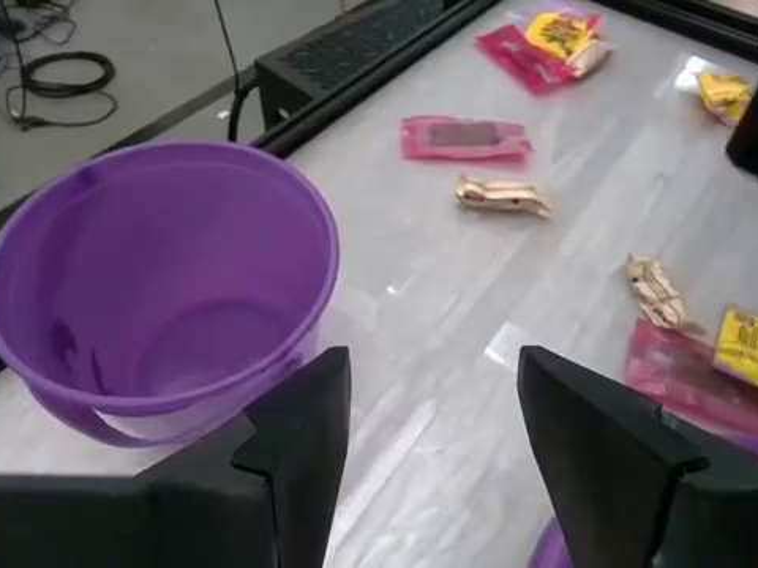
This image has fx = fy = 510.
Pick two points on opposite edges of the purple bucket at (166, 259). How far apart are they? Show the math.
Actual span ≈ 14.1 cm
Edge pixels: (26, 384), (305, 179)
Span in pixels = √((305 − 26)² + (384 − 179)²) = 346 px
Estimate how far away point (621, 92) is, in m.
0.521
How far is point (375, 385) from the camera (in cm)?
31.5
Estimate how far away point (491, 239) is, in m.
0.391
